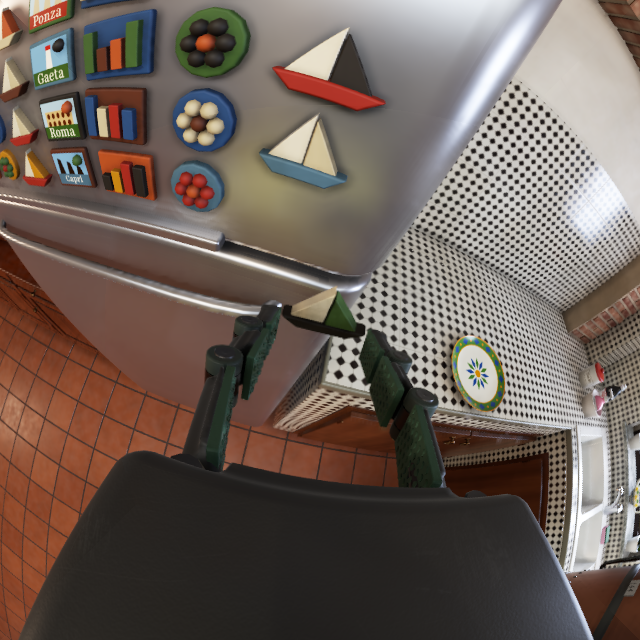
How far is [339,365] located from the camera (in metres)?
0.607

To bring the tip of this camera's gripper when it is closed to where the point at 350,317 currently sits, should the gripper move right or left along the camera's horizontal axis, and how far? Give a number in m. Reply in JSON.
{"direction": "right", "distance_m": 0.019}

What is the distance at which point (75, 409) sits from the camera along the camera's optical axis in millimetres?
1026

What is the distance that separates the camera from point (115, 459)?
3.287 ft

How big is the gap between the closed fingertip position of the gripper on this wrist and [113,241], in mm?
266

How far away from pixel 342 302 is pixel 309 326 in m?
0.032

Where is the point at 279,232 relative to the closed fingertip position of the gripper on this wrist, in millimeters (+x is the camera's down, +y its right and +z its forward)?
(-85, -33, 36)

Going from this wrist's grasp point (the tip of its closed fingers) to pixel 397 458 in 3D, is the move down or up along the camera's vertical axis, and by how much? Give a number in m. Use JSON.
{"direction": "down", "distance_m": 0.044}

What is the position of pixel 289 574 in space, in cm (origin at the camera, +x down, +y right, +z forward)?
(3.5, -0.4, 2.6)

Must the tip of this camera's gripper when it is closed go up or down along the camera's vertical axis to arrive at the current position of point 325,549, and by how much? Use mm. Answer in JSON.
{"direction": "down", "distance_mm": 17}

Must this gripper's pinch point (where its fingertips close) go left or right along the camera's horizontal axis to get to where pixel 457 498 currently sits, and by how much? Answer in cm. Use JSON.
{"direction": "right", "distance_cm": 3.0}

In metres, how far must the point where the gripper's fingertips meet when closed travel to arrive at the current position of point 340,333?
0.024

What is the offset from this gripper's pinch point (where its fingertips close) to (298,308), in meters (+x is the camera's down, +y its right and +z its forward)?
(-0.024, -0.015, 0.010)

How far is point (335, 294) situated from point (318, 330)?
40 mm

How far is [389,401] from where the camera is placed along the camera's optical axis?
0.123 metres

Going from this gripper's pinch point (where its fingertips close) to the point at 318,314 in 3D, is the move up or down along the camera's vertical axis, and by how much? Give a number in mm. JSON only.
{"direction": "up", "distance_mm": 20}

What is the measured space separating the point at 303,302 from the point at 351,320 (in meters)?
0.034

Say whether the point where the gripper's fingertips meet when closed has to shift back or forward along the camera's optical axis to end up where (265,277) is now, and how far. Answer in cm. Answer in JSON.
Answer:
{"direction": "forward", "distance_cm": 8.7}

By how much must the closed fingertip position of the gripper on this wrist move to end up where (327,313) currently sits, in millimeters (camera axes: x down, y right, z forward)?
(-21, 4, 13)

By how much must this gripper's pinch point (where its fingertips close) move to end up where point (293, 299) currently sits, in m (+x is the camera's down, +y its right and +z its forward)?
(-0.038, -0.028, 0.110)
